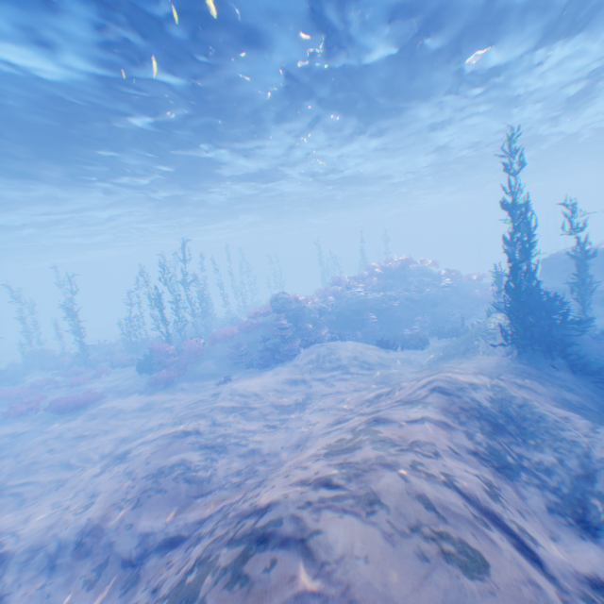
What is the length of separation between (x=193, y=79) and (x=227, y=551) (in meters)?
13.8

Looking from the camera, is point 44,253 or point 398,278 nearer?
point 398,278

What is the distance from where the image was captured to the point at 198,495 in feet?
19.9

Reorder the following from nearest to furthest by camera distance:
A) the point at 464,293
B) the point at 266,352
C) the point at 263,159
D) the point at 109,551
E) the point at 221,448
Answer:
the point at 109,551
the point at 221,448
the point at 266,352
the point at 263,159
the point at 464,293

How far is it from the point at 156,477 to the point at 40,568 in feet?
7.03

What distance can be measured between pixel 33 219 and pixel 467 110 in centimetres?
3478

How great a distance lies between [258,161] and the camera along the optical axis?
20906 millimetres

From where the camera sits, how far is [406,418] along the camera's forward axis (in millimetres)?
5219

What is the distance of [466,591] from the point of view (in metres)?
2.37

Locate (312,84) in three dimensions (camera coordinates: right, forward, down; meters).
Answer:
(0.45, 12.65, -9.11)

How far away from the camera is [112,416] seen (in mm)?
13055

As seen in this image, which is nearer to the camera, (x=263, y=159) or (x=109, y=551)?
(x=109, y=551)

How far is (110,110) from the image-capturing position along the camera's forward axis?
12289 millimetres

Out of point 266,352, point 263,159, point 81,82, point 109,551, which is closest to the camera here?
point 109,551

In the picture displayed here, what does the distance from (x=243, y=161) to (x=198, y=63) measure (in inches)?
401

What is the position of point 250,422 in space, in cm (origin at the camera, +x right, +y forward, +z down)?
(-154, 905, 360)

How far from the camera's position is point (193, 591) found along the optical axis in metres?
2.59

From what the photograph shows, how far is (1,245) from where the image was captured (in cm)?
3584

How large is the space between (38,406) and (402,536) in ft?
64.9

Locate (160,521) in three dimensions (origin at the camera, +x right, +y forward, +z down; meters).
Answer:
(-2.59, 5.55, 4.03)

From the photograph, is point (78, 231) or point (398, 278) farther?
point (78, 231)

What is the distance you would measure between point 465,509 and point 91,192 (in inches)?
1066

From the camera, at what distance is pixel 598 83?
16.9 metres
